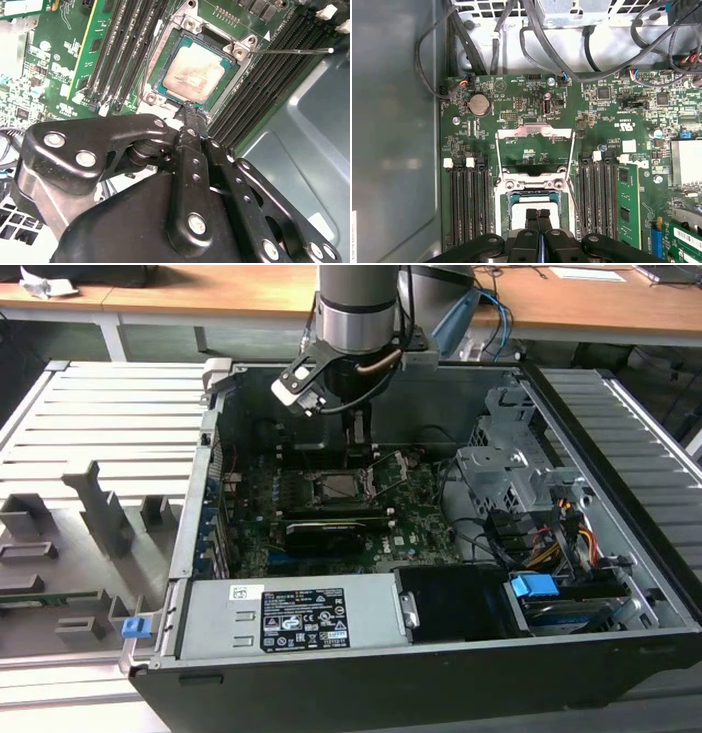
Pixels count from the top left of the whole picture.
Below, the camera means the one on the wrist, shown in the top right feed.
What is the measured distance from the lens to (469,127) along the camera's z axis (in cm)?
21.3

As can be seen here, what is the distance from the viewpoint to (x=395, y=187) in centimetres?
14.4

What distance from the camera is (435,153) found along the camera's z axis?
205 millimetres

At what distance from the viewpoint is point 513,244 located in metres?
0.11

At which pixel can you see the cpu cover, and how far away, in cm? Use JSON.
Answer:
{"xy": [536, 132], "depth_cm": 20.6}

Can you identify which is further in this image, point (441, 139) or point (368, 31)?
point (441, 139)

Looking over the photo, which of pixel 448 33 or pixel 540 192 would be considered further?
pixel 448 33

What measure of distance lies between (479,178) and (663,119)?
18.9 cm

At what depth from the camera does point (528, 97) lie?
21.4 centimetres

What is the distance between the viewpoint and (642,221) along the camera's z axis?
20.8 cm

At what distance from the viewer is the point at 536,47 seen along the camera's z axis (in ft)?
0.75

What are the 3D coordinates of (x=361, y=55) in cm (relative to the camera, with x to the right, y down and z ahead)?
(-9.0, -4.3, 11.8)

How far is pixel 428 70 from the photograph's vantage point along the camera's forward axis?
0.20m

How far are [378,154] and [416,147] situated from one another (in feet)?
0.15

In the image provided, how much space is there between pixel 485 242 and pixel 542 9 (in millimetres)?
136

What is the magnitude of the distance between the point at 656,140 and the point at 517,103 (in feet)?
0.46

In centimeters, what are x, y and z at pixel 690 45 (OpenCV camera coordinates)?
(17.2, -9.2, 22.5)

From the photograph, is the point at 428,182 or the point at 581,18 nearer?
the point at 581,18
